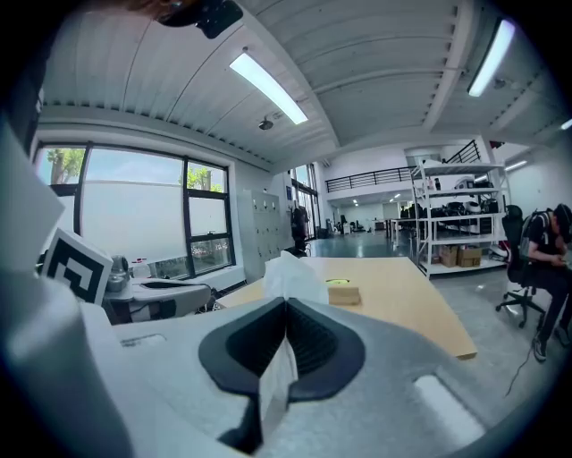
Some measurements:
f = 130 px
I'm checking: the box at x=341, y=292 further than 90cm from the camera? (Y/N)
N
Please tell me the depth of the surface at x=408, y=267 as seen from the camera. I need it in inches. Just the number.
28
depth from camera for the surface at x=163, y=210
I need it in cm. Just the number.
164
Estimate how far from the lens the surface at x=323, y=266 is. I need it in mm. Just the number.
1043
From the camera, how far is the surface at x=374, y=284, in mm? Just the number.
610
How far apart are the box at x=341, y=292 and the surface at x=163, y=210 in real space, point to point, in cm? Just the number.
249
